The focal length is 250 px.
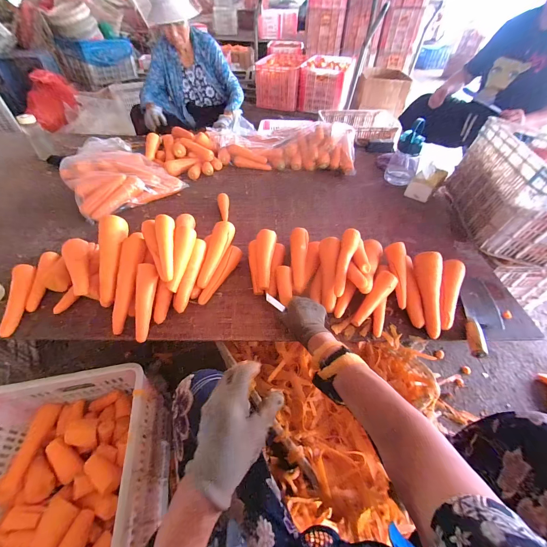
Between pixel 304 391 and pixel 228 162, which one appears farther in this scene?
pixel 228 162

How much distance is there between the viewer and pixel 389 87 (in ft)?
6.38

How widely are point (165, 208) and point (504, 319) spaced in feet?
3.42

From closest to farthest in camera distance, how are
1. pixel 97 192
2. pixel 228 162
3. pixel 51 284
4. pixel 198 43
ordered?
pixel 51 284
pixel 97 192
pixel 228 162
pixel 198 43

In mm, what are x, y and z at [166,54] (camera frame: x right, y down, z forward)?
(-531, -1089, 1267)

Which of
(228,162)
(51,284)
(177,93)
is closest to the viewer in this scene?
(51,284)

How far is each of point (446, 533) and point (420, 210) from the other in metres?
0.90

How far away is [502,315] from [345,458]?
51.2 centimetres

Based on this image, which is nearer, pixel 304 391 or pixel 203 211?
pixel 304 391

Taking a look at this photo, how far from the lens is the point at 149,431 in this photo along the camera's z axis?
1.996 feet

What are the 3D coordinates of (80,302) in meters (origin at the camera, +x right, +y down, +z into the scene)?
(-0.477, 0.071, 0.628)

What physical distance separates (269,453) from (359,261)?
1.950 ft

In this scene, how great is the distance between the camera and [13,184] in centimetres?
93.3

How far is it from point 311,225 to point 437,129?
123.1 cm

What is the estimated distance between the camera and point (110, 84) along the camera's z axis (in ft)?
6.90

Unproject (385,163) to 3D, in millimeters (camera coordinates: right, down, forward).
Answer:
(474, -466, 1083)

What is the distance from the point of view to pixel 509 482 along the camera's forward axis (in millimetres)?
367

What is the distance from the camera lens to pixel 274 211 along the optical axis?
904mm

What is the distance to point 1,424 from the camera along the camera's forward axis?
1.955 feet

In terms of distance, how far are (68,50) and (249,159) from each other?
1.98 metres

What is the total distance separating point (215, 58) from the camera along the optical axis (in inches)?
50.85

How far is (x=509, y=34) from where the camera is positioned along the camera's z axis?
3.785 ft
